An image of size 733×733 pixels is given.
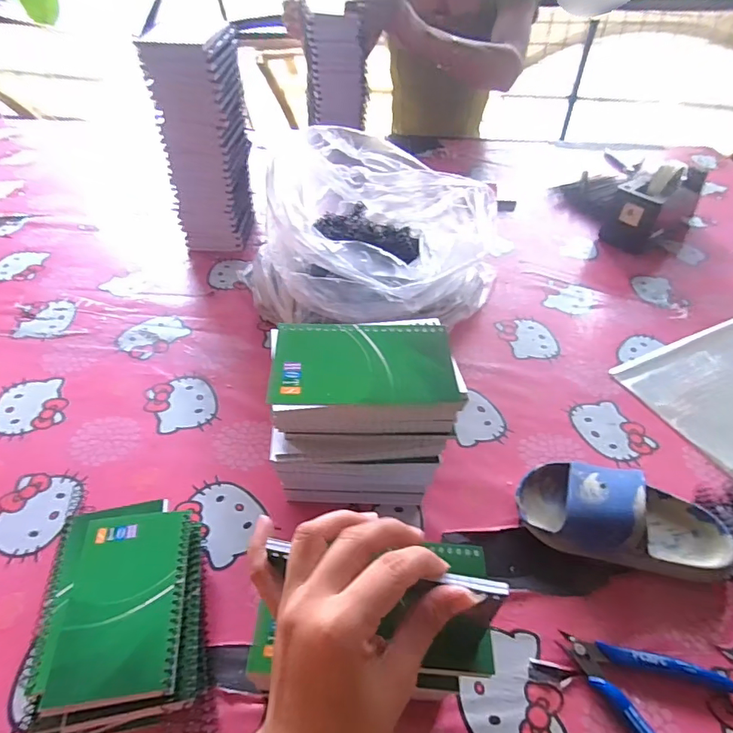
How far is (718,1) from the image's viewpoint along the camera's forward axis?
61.46 inches

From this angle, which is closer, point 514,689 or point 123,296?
point 514,689

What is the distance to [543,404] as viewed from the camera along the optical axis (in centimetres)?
54.8

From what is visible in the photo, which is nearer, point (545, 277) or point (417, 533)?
point (417, 533)

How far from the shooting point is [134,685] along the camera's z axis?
31.8cm

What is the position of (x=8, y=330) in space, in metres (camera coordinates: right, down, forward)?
(-0.459, -0.046, 0.609)

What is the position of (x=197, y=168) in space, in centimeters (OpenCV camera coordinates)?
(-23.9, -28.0, 67.2)

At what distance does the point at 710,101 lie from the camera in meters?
1.748

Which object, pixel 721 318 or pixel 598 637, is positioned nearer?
pixel 598 637

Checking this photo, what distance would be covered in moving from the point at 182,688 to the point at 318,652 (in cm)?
18.3

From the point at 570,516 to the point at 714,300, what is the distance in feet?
1.670

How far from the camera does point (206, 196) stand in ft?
2.296

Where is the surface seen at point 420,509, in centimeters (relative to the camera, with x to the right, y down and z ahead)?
(5.1, 13.5, 44.9)

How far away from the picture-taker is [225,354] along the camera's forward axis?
1.925 ft

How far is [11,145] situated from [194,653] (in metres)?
1.189

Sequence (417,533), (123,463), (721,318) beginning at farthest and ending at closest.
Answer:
1. (721,318)
2. (123,463)
3. (417,533)

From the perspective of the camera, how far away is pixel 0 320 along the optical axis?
24.47 inches

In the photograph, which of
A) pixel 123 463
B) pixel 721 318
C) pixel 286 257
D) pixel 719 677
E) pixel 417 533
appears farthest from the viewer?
pixel 721 318

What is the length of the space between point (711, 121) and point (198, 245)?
6.558 feet

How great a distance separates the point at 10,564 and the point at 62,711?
0.487 ft

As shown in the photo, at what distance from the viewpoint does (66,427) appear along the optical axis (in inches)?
19.88

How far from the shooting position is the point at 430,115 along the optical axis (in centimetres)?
115.1

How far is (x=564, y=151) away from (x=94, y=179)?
3.387 feet
